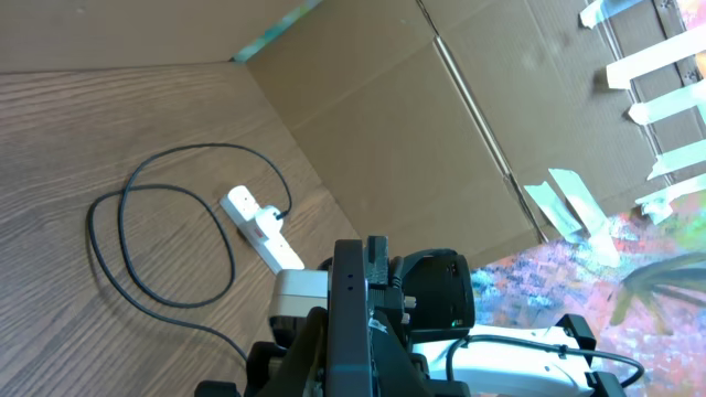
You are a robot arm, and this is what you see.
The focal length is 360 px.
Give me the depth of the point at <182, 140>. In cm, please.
around 61.0 cm
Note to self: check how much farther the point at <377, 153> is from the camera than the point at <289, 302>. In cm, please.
around 79.5 cm
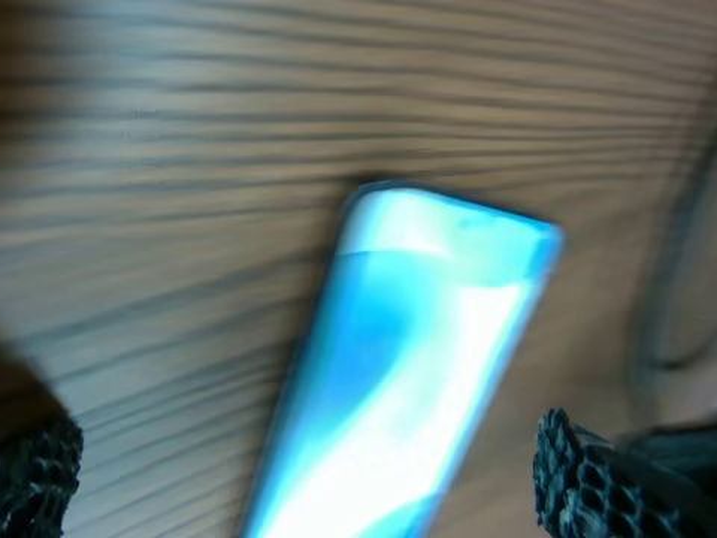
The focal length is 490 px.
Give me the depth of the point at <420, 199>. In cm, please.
around 11.5 cm
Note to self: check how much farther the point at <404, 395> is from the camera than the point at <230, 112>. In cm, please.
around 5.5 cm
